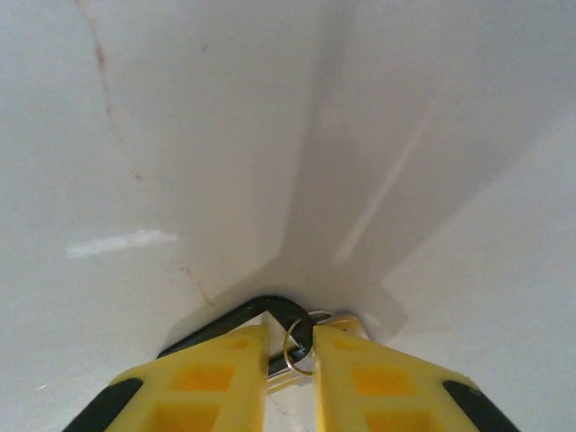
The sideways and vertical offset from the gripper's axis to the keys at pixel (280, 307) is 0.3 cm left and 1.3 cm up.
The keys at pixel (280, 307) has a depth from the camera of 8.7 cm.
